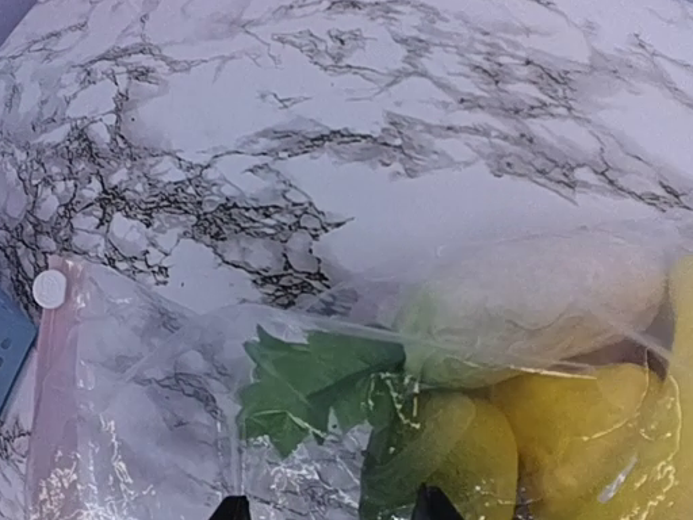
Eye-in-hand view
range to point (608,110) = 23.9 centimetres.
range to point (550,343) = 15.5 centimetres.
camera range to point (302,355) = 15.1 centimetres.
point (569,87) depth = 24.9 centimetres.
